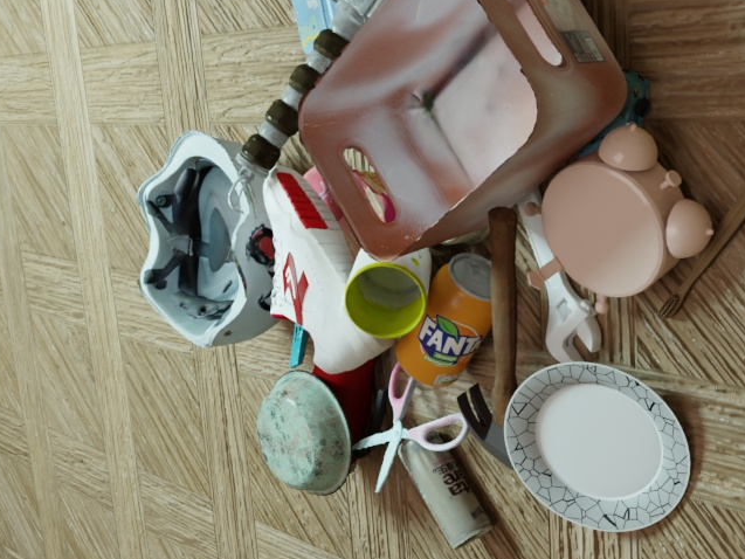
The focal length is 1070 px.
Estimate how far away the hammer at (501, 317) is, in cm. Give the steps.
Opposite edges: (501, 207), (484, 448)
Real span across the view: about 24.2 cm
Apparent span = sqrt((501 - 484)^2 + (448 - 207)^2) = 242 px
Depth = focal length * real span / apparent span = 1070 * 24.2 / 242 = 107.0 cm
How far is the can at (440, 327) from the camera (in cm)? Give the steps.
Opposite edges: (486, 258), (418, 382)
Real span across the view: about 15.2 cm
Apparent span = sqrt((486 - 418)^2 + (382 - 258)^2) = 141 px
Depth = focal length * real span / apparent span = 1070 * 15.2 / 141 = 115.3 cm
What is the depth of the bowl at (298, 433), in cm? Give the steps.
Opposite edges: (304, 371), (304, 492)
Real span across the view: about 14.5 cm
Apparent span = 492 - 371 = 121 px
Depth = focal length * real span / apparent span = 1070 * 14.5 / 121 = 128.2 cm
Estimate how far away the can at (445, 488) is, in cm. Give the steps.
Opposite edges: (408, 441), (465, 543)
Real span across the view: about 13.5 cm
Apparent span = sqrt((465 - 408)^2 + (543 - 441)^2) = 117 px
Depth = focal length * real span / apparent span = 1070 * 13.5 / 117 = 123.5 cm
